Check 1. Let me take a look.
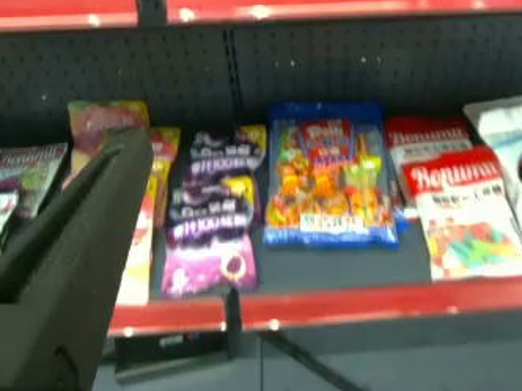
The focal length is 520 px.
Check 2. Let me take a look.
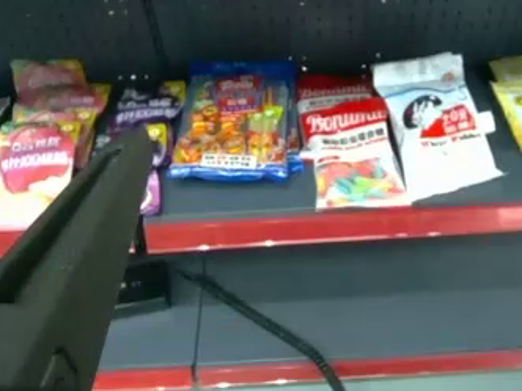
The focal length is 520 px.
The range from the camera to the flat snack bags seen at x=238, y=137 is 27.6 in.
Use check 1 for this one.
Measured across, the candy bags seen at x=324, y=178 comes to 5.8 in.
